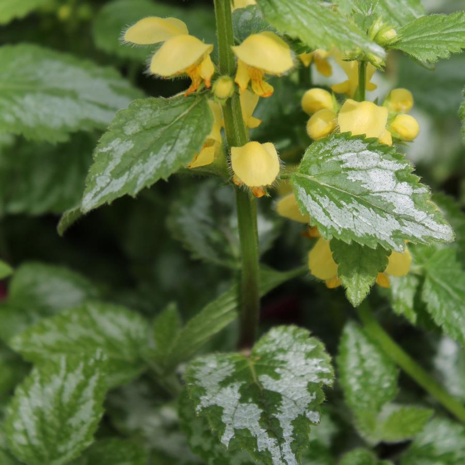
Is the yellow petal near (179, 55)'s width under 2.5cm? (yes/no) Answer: yes
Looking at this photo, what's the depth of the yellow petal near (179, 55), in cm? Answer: Roughly 25.4cm from the viewpoint.
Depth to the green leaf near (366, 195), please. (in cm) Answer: Close to 26.5cm.
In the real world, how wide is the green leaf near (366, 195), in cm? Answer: That'd be about 3.0cm.
